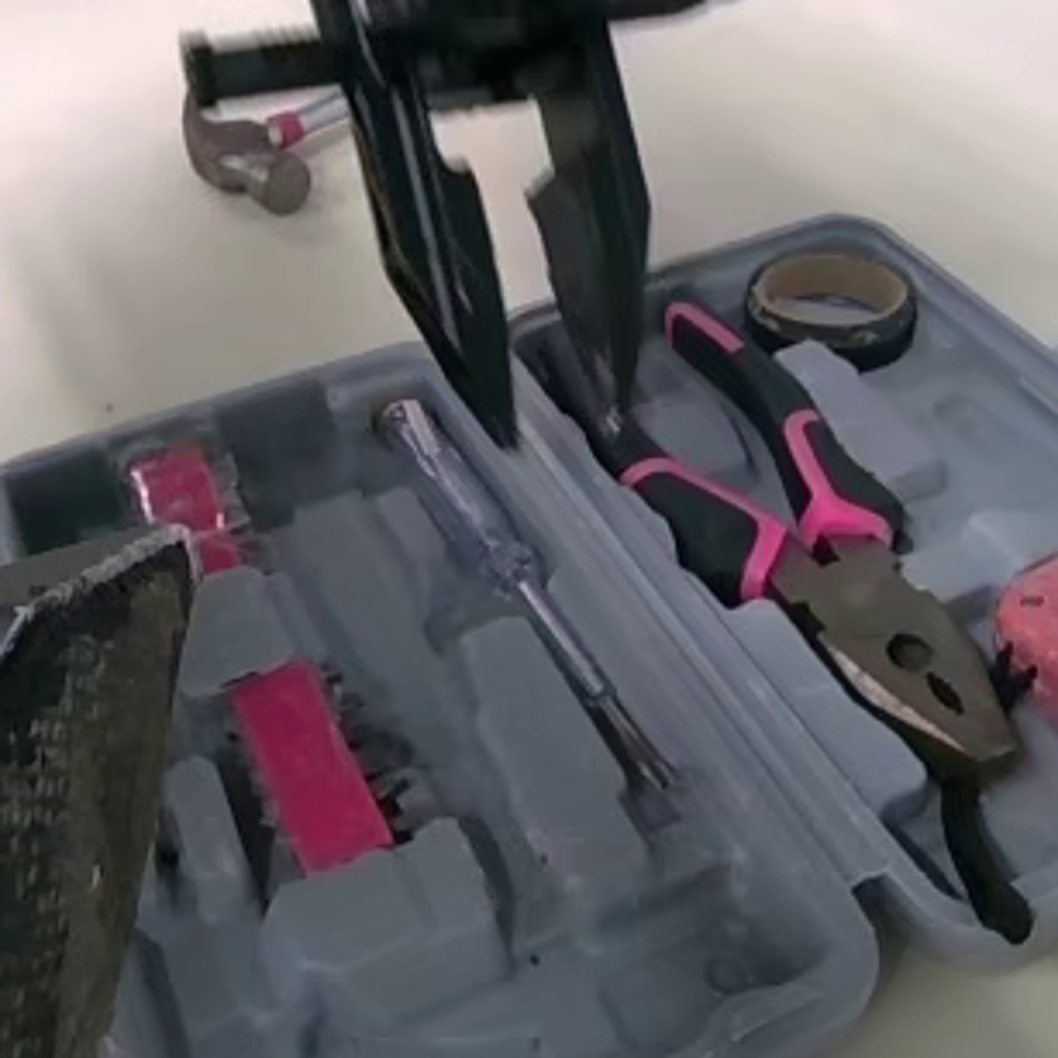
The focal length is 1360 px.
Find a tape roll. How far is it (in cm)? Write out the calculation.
Position in the image: (818, 294)
Opposite edges: (751, 279), (911, 322)
Size in pixels = √((911 - 751)² + (322 - 279)²) = 166 px
Actual size ≈ 4.2 cm
Distance from the camera = focal length · actual size / size in pixels = 1360 · 4.2 / 166 = 34.4 cm
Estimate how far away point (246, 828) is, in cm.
24.3
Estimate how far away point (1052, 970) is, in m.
0.22
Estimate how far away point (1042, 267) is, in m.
0.38
